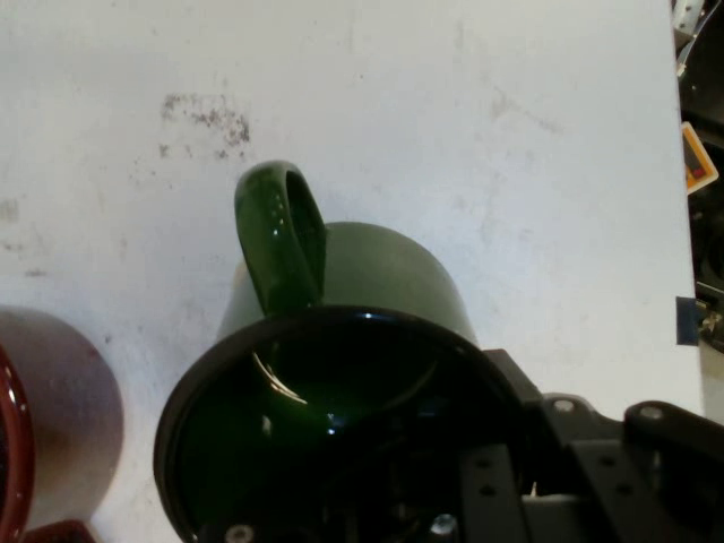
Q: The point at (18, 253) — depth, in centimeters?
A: 26.7 centimeters
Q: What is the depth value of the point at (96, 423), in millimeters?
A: 250 millimeters
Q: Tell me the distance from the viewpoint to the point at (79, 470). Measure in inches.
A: 9.4 inches
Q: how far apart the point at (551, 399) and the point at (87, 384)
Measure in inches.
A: 7.0 inches
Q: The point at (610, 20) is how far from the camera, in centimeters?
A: 27.8 centimeters
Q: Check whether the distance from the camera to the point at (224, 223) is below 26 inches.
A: Yes
